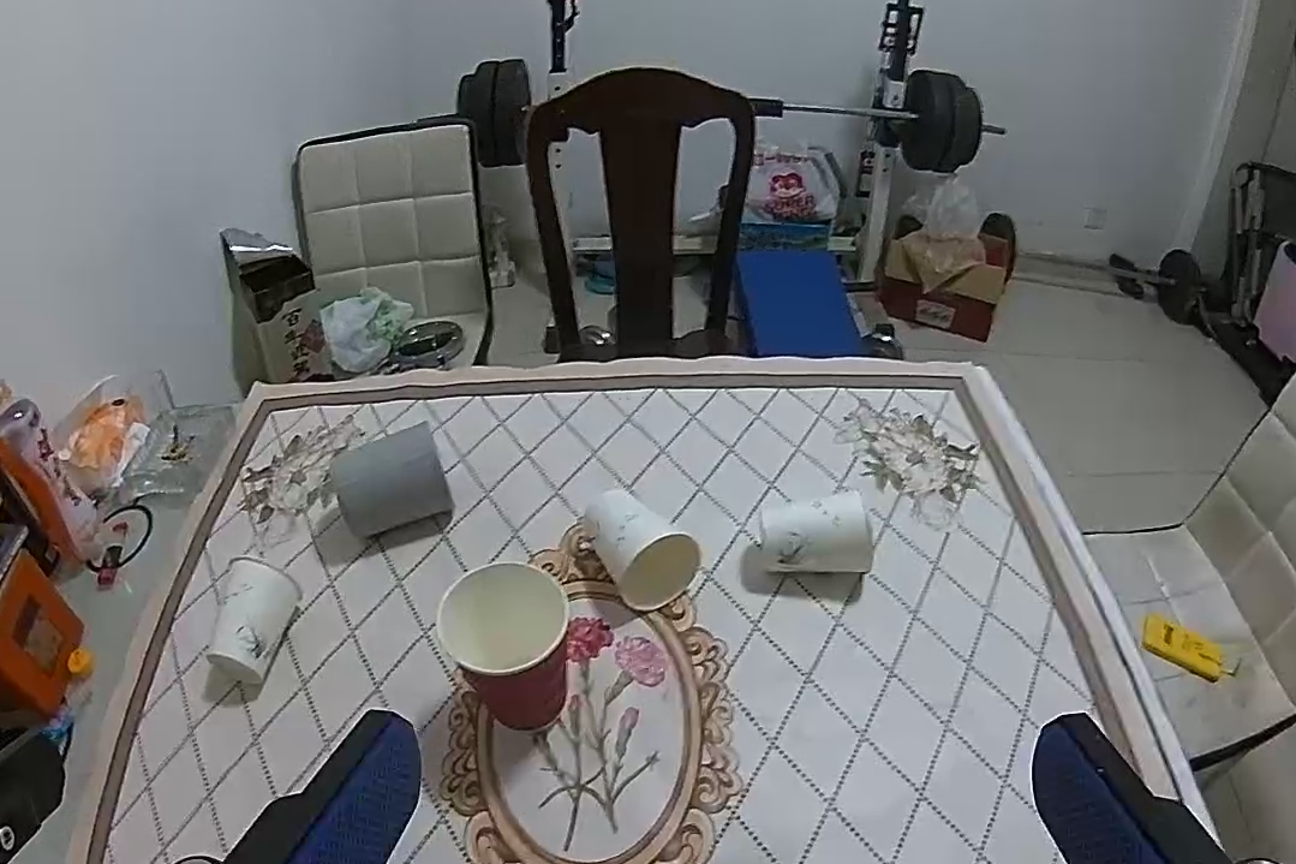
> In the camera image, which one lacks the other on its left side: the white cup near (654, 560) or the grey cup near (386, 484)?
the grey cup
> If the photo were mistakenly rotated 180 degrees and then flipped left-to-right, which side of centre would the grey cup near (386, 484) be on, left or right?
left
